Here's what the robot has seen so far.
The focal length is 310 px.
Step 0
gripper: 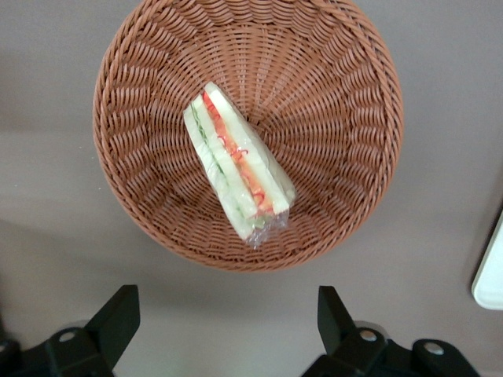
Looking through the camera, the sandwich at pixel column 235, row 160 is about 25.7 centimeters away.
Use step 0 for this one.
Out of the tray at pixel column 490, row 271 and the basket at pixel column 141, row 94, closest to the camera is the basket.
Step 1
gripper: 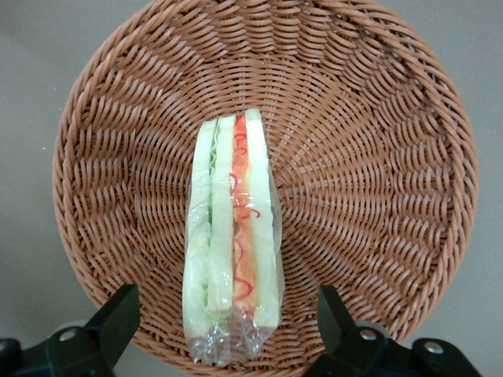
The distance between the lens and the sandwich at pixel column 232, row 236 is 16.7 centimeters.
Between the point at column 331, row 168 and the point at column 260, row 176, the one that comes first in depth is the point at column 260, row 176.
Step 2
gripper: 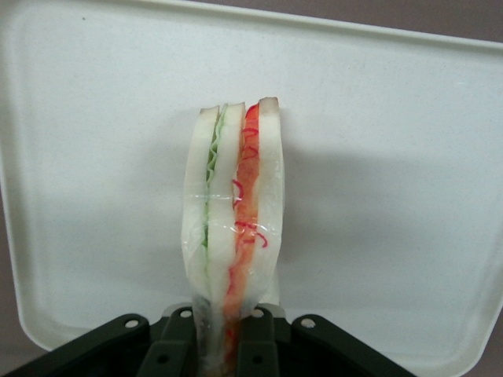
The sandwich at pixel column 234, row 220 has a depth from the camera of 13.3 centimeters.
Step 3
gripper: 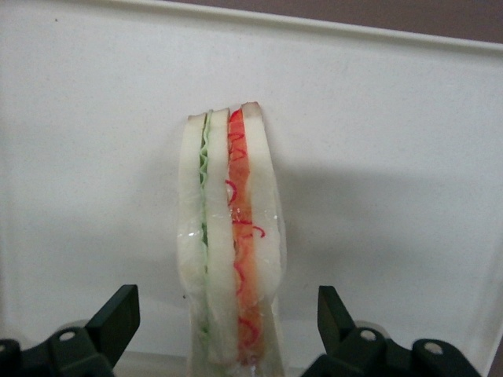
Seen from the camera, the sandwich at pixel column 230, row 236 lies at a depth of 14.6 centimeters.
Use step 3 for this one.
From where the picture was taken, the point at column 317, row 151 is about 19.8 centimeters away.
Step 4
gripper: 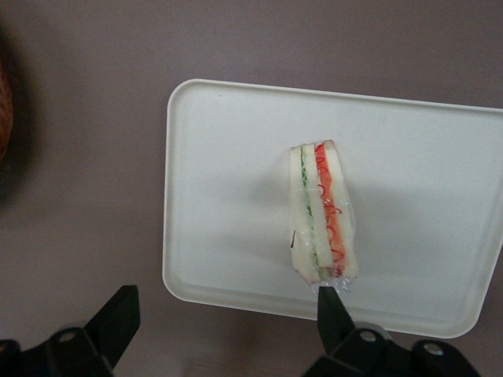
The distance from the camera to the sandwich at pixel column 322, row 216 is 28.2 centimeters.
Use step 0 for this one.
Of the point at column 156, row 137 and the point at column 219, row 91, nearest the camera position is the point at column 219, row 91.
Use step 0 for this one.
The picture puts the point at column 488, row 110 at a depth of 32.3 centimeters.
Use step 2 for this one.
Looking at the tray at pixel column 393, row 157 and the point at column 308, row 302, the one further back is the point at column 308, row 302.
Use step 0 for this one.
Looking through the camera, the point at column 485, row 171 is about 34.8 centimeters away.
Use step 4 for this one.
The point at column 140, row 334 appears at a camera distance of 41.4 centimeters.
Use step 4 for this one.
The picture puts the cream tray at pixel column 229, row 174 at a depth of 34.8 centimeters.
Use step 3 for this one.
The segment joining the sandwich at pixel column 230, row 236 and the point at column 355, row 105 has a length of 11.6 centimeters.
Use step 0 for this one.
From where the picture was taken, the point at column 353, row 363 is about 8.7 centimeters away.
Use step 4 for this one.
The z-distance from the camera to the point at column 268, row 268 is 37.1 centimeters.
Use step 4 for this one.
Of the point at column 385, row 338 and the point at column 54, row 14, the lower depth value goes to the point at column 385, row 338.
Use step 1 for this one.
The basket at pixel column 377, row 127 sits 23.7 centimeters from the camera.
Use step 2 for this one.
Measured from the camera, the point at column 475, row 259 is 23.6 centimeters away.
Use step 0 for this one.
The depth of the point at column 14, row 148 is 35.3 centimeters.
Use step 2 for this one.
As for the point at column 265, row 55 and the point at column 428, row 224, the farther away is the point at column 428, row 224.
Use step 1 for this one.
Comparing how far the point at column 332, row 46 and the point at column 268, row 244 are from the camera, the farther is the point at column 332, row 46.
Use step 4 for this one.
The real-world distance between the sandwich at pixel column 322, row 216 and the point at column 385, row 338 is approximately 18.2 centimeters.
